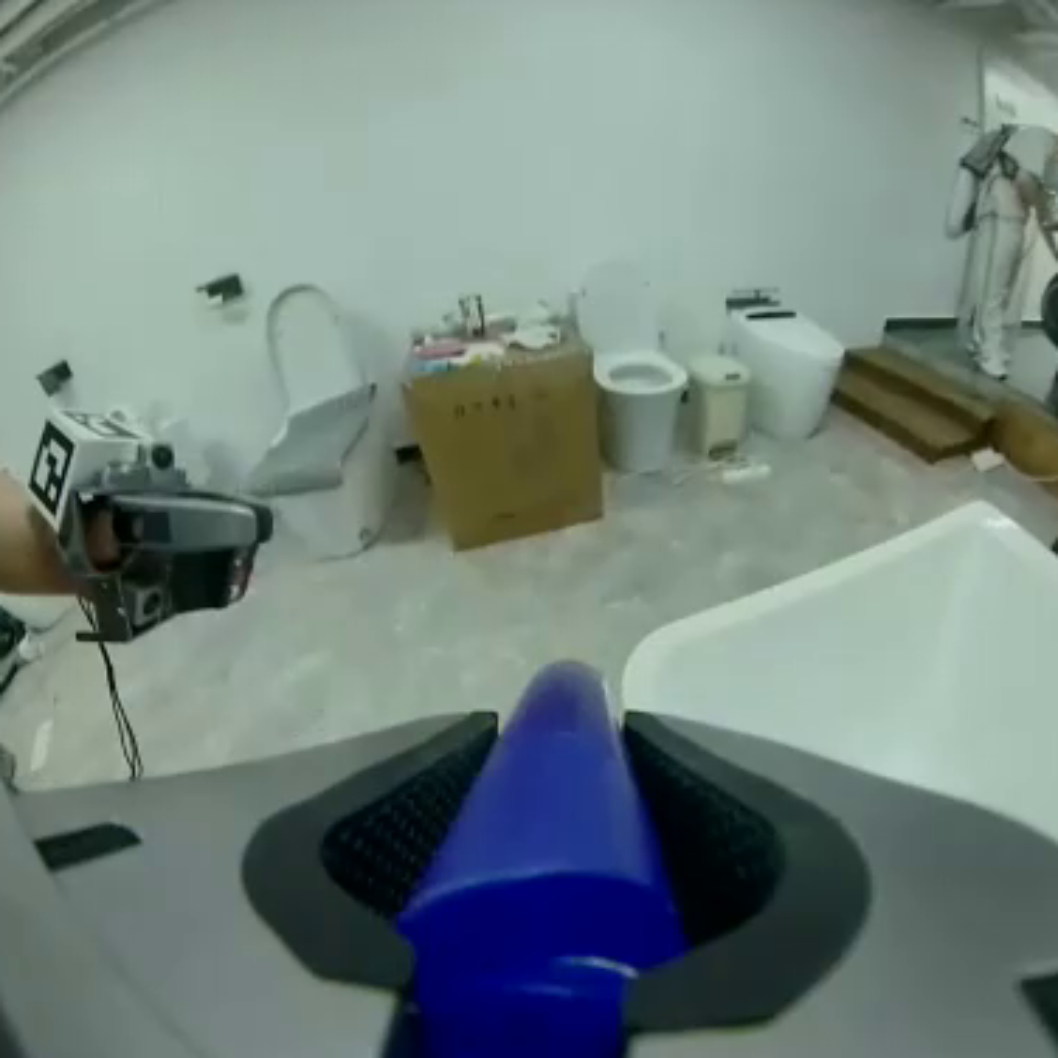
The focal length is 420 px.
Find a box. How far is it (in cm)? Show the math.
Pixel: (507, 440)
Edges: (422, 457), (597, 418)
Span in the image = √((597 − 422)² + (457 − 418)²) = 179 px
Physical span ≈ 55.8 cm
Distance from the camera = focal length × physical span ÷ span in the image = 420 × 55.8 ÷ 179 = 130.9 cm
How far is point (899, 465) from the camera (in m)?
1.625
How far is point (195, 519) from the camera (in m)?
0.220
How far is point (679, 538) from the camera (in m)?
1.427
